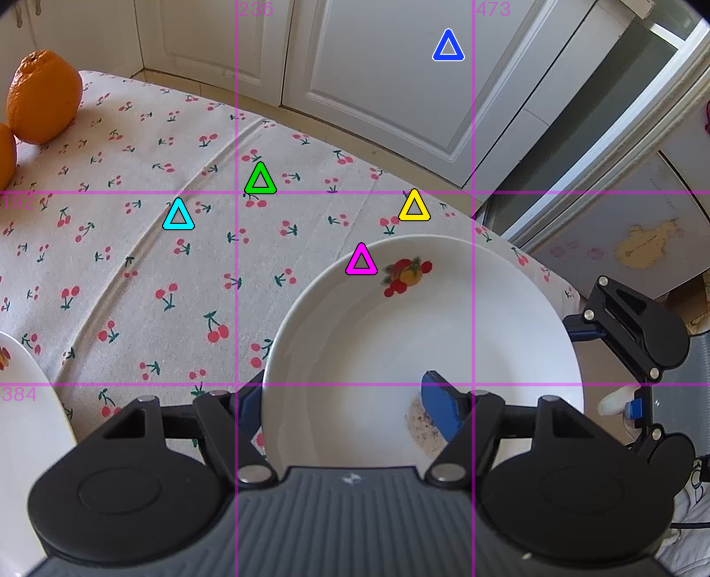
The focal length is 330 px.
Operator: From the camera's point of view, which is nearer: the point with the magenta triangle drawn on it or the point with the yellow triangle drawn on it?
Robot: point with the magenta triangle drawn on it
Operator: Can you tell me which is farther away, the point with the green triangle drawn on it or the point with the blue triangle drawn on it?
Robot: point with the blue triangle drawn on it
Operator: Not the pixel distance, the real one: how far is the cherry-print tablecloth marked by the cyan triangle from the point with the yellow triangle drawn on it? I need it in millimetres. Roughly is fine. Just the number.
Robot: 161
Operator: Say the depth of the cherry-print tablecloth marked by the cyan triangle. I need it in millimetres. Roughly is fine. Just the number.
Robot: 186
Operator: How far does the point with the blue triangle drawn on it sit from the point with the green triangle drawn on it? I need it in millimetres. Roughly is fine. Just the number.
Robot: 617
